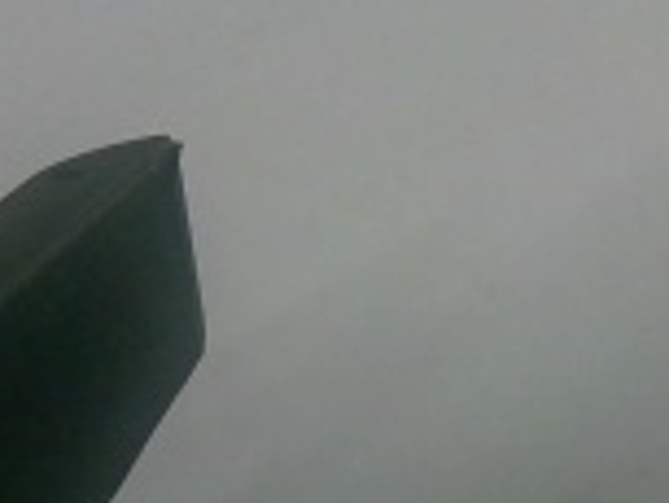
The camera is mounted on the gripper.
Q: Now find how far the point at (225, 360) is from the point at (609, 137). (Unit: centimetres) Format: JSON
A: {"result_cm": 7.3}
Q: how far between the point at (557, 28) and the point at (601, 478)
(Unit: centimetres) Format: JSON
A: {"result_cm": 9.2}
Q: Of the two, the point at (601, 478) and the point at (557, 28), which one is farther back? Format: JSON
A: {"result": "point at (557, 28)"}
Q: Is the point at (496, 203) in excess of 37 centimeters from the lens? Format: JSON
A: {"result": false}
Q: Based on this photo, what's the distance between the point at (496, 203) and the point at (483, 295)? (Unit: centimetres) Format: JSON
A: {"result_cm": 1.8}
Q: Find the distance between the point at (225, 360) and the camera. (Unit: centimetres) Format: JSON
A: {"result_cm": 15.6}
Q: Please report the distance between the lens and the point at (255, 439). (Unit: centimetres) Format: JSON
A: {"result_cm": 14.6}
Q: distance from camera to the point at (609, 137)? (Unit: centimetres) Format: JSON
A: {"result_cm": 16.0}
